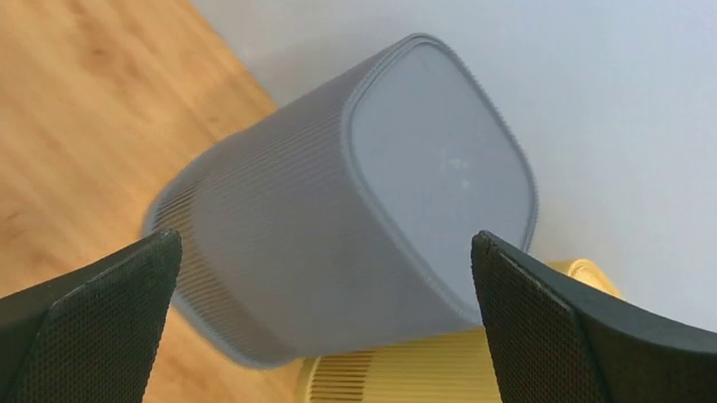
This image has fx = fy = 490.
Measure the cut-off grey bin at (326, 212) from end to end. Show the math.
Actual size ≈ 36.2 cm
Edges: (192, 321), (514, 141)
Size in the image = √((514 − 192)² + (321 − 141)²) = 369 px
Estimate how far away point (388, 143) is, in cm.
33.2
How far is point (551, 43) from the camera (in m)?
0.460
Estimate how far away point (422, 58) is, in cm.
39.0
